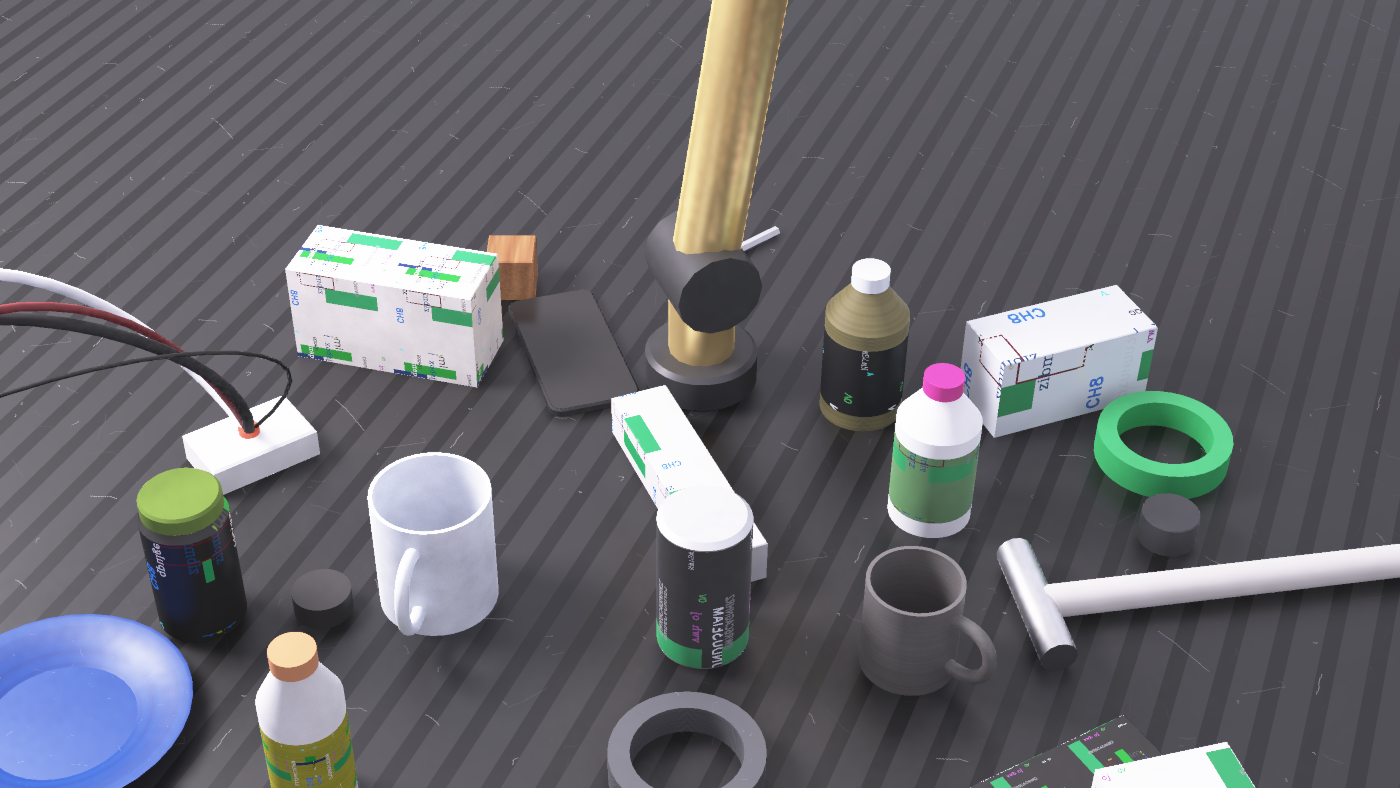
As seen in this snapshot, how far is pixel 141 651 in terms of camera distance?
4.496ft

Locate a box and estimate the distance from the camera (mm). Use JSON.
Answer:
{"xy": [1056, 359], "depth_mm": 1554}

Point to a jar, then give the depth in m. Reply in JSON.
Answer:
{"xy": [191, 554], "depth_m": 1.336}

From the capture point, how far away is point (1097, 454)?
1559 millimetres

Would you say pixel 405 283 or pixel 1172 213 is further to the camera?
pixel 1172 213

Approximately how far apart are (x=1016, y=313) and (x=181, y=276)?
737mm

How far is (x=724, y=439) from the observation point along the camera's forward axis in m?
1.58

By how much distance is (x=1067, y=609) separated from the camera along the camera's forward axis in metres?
1.41

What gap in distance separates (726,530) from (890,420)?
0.32 metres

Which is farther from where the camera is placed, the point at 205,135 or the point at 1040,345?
the point at 205,135

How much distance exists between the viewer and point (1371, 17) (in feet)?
7.06

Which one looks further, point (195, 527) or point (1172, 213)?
point (1172, 213)

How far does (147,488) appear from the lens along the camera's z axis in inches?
52.87

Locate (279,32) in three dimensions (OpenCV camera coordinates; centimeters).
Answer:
(-45.1, -38.7, 209.3)

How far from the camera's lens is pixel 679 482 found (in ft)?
4.86

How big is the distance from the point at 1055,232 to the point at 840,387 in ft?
1.18

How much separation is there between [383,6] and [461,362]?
68.1cm

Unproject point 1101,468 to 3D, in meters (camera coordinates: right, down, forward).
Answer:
(0.320, 0.059, 1.555)

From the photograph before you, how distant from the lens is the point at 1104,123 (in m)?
1.97
